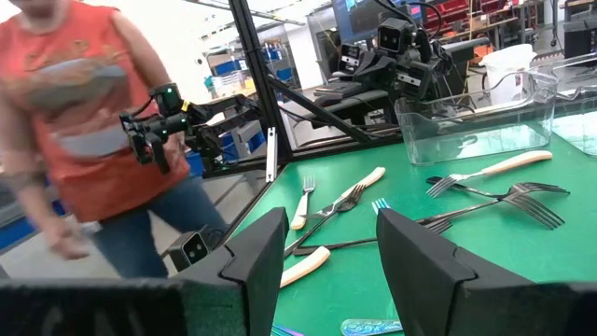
Input: Camera view: the dark fork @ (349,203) left or right of the gripper?
[1] left [2] right
Output: [2] right
Input: distance from camera to the dark fork @ (349,203)?
[1] 194 mm [2] 122 mm [3] 310 mm [4] 493 mm
Output: [4] 493 mm
